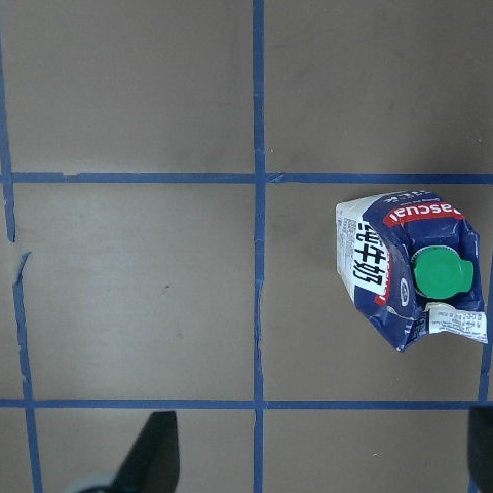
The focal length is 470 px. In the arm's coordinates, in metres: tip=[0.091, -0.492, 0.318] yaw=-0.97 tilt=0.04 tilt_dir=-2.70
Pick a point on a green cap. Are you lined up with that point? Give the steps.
Green cap: at (443, 274)
Going straight down, the gripper lands at: (299, 263)
Offset right in the picture ≈ 0.083 m
Offset up in the picture ≈ 0.023 m (measured parallel to the ground, though from here the point appears below the landing spot)
Picture right, in the arm's axes = (cos(yaw), sin(yaw)) = (cos(-0.97), sin(-0.97)) = (0.565, -0.825)
Picture up, in the arm's axes = (-sin(yaw), cos(yaw)) = (0.825, 0.565)
Move = offset right × picture right + offset up × picture up = 0.083 × (0.565, -0.825) + 0.023 × (0.825, 0.565) = (0.066, -0.055) m
Target = tip + move = (0.091, -0.492) + (0.066, -0.055) = (0.157, -0.547) m
Length of the move = √(0.066² + (-0.055)²) = 0.086 m
Lined up (within 0.02 m)? 0.086 ≥ 0.02, so no
